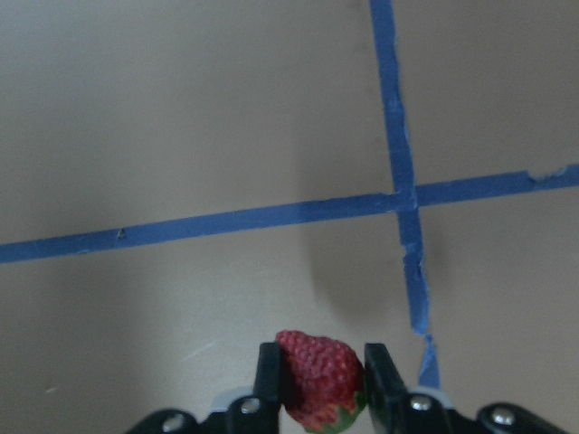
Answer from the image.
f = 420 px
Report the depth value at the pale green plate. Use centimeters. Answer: pale green plate not found
Quick one: depth of the spot at pixel <86, 151> in centimeters? Answer: 20.7 cm
Determine the distance from the strawberry at <321, 380> to the spot at pixel <115, 396>. Use centimeters. Answer: 12.4 cm
